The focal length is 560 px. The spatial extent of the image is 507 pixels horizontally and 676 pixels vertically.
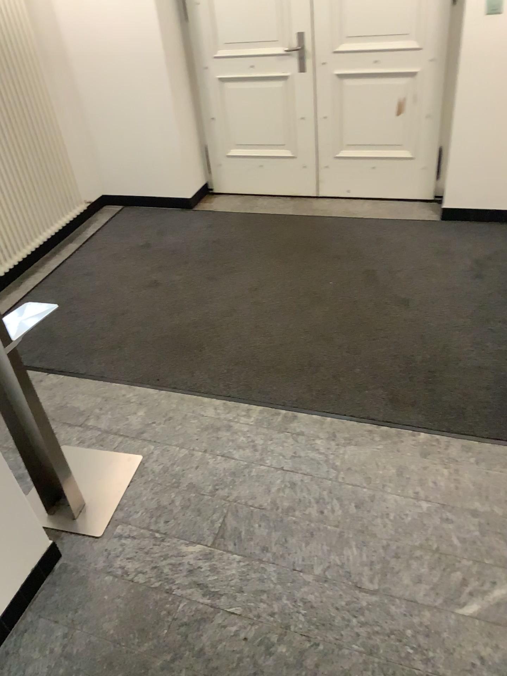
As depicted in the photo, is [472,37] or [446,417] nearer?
[446,417]

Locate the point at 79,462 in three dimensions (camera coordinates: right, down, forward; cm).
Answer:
(-75, 57, 242)

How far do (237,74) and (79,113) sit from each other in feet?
3.98

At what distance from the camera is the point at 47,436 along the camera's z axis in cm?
212

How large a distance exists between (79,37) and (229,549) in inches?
141

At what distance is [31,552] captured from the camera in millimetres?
1881

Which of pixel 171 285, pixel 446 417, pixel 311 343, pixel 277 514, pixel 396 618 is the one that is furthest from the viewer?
pixel 171 285

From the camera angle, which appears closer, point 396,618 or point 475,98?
point 396,618

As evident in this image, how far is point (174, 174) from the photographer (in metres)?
4.38

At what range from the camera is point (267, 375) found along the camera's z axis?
2.77m

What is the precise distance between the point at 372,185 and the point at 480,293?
4.65 ft

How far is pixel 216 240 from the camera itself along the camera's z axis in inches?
157

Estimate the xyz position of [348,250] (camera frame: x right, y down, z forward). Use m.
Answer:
(0.63, -0.52, 3.68)

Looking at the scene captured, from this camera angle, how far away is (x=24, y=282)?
12.2 feet

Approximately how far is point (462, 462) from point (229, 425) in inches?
39.0

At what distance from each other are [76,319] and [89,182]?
1606 mm

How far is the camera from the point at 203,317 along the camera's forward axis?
3.24 meters

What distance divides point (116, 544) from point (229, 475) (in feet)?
1.67

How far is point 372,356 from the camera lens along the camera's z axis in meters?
2.80

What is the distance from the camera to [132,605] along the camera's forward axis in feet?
6.21

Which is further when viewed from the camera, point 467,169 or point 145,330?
point 467,169

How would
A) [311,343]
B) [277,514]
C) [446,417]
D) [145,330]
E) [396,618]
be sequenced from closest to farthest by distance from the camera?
[396,618] → [277,514] → [446,417] → [311,343] → [145,330]

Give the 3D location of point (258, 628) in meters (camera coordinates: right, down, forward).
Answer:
(0.02, 0.95, 1.79)
